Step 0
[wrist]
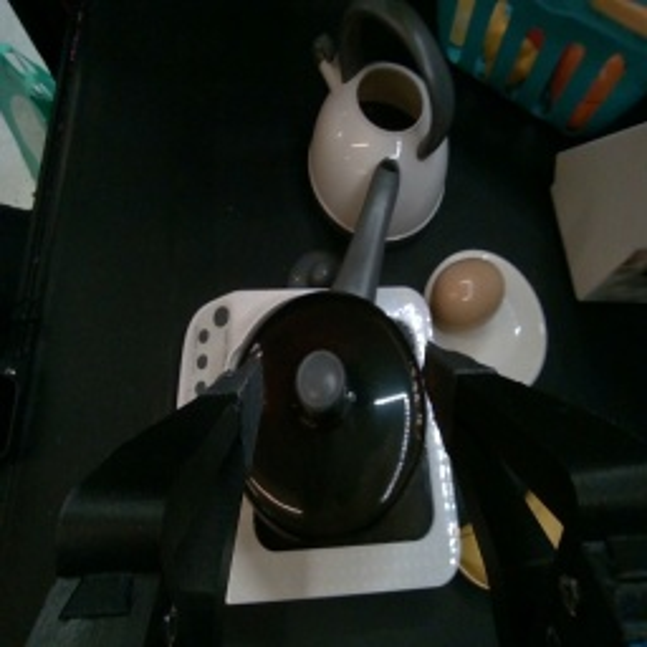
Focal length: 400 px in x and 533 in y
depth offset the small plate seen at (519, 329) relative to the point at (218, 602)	24.1 cm
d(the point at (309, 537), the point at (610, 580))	14.0 cm
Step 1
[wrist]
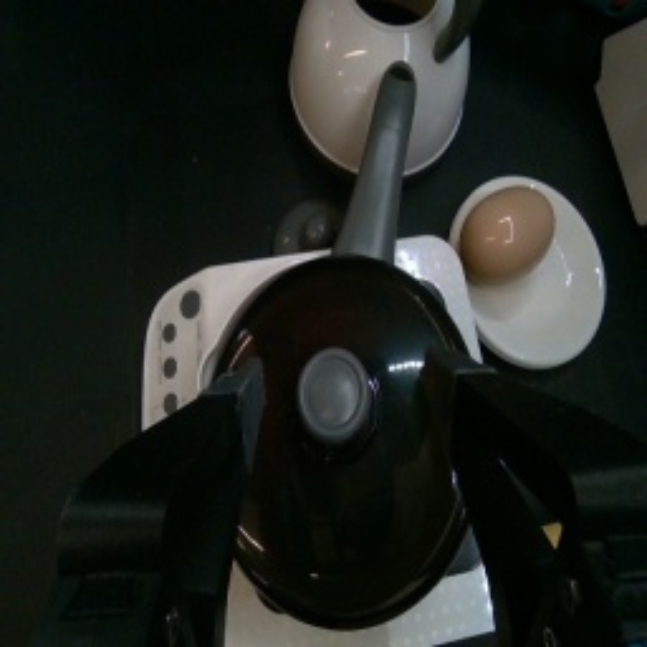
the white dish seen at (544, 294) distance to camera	27.7 cm
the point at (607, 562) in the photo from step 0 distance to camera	6.8 cm
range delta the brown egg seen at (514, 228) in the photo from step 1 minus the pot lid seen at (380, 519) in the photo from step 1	11.5 cm
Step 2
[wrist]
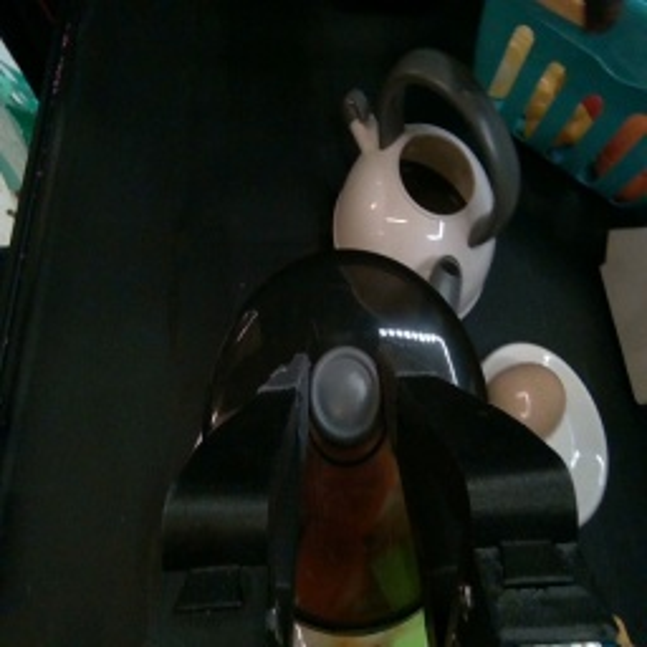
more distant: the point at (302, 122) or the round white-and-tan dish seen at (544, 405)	the point at (302, 122)
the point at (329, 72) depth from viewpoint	44.0 cm
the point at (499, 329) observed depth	34.5 cm
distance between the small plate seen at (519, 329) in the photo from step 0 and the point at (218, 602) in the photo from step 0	31.4 cm
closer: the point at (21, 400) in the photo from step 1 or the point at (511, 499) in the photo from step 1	the point at (511, 499) in the photo from step 1
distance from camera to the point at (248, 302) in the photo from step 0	28.3 cm
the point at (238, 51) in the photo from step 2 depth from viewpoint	43.2 cm
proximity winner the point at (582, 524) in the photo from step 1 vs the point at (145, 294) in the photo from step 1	the point at (582, 524) in the photo from step 1
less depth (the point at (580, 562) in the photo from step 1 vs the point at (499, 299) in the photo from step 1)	the point at (580, 562) in the photo from step 1
